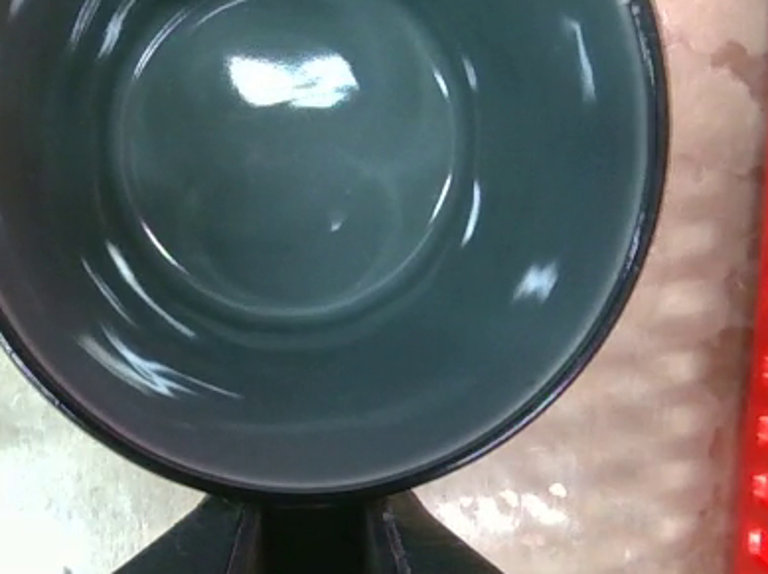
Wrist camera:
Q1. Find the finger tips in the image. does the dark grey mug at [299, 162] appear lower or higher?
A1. higher

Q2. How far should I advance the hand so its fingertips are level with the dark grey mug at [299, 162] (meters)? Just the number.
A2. 0.014

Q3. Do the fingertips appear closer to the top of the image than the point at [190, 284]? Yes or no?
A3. no

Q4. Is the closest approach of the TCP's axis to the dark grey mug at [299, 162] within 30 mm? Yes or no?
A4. no

